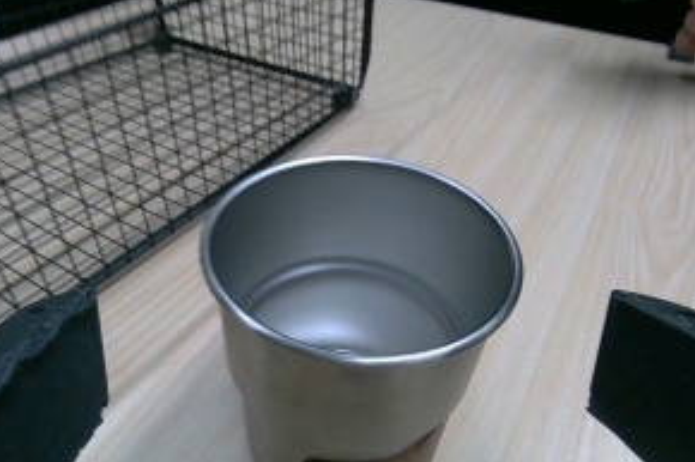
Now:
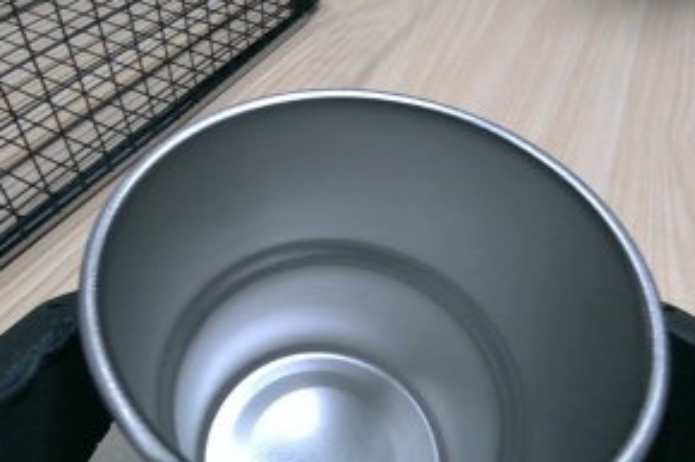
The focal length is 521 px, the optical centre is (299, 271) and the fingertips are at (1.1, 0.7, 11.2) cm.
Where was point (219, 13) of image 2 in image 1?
[276, 110]
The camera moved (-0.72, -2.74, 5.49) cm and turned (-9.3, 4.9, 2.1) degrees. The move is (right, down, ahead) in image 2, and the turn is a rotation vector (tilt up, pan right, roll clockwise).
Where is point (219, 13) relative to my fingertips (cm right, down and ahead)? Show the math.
In image 1: (276, 110)
Lens distortion: small
Without the rotation = (276, 110) rotated by (9.3, -4.9, -2.1) degrees = (220, 12)
Shift in x = 220 − 219 = 1 px, too small to triangulate
Depth by eye ≈ 26.4 cm
Right of the camera = (x − centre x) × depth ÷ focal length = (219 − 299) × 26.4 ÷ 521 = -4.1 cm
Down from the camera = (y − centre y) × depth ÷ focal length = (13 − 271) × 26.4 ÷ 521 = -13.1 cm
From the fingertips = (right, down, depth) − fingertips = (-4.1, -13.1, 26.4) − (1.1, 0.7, 11.2) = (-5.2, -13.8, 15.2) cm
Between the fingers? no
